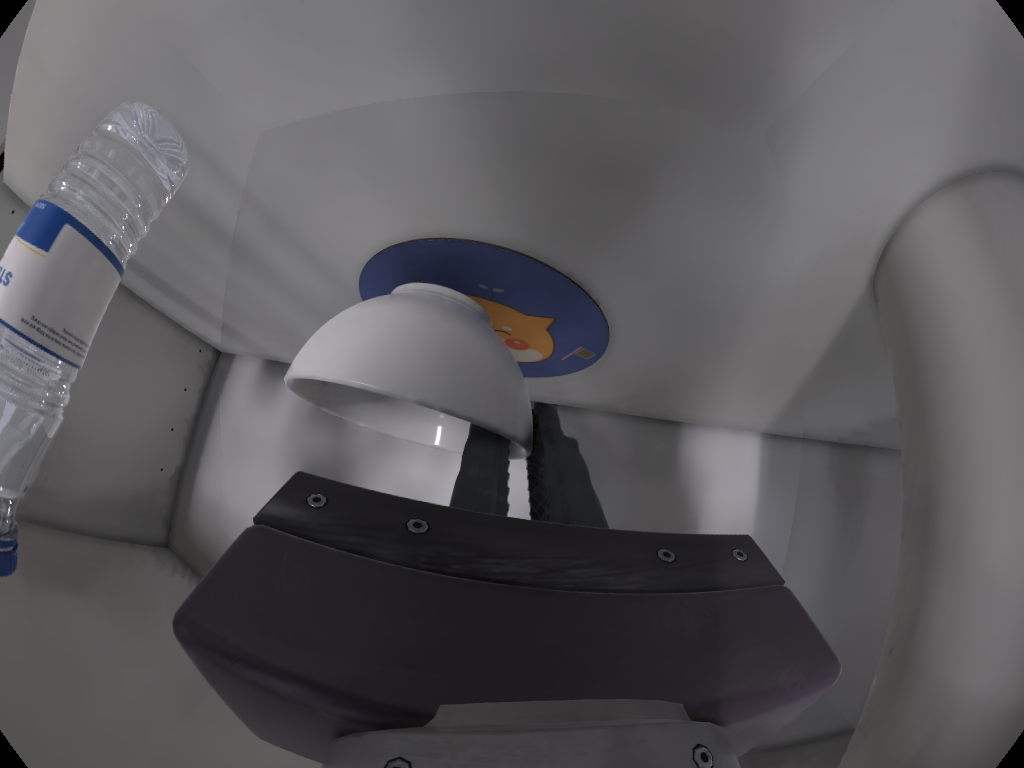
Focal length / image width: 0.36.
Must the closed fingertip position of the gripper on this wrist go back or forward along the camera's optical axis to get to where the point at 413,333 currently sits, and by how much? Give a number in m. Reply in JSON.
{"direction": "back", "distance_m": 0.065}

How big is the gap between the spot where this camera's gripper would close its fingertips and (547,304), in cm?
6.2

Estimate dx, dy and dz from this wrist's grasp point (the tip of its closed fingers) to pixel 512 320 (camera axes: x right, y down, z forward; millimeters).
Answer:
(-3, -56, 29)

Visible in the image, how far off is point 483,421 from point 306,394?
100mm

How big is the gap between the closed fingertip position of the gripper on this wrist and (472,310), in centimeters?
6.1

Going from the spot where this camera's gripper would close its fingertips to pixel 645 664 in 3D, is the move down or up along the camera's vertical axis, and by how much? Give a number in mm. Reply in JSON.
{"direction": "down", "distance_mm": 21}

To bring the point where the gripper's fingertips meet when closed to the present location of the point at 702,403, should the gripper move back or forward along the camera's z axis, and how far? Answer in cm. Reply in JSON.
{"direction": "forward", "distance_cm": 8.6}

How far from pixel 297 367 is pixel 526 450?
0.307ft

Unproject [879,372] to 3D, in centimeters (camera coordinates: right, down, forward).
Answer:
(23.5, -0.7, 15.5)

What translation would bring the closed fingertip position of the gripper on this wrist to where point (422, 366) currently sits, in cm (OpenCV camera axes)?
(-3.1, -2.4, -7.1)

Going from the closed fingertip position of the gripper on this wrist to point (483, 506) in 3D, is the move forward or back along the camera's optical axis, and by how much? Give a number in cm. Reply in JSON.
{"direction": "back", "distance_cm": 9.3}

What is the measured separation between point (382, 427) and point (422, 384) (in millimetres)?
110

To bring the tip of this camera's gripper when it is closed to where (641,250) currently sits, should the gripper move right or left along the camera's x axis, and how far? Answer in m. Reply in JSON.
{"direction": "right", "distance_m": 0.050}

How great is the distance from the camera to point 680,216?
0.12 meters

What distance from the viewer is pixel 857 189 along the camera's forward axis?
7.2cm

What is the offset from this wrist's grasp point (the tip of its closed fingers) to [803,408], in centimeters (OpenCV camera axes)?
(22.9, 0.1, 4.8)

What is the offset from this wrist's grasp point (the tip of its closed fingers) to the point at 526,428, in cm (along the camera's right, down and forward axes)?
(0.3, -0.2, -4.3)

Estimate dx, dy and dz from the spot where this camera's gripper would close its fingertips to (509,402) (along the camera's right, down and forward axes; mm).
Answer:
(-4, -12, -53)

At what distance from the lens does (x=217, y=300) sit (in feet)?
0.90

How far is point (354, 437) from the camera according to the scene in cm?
37.5
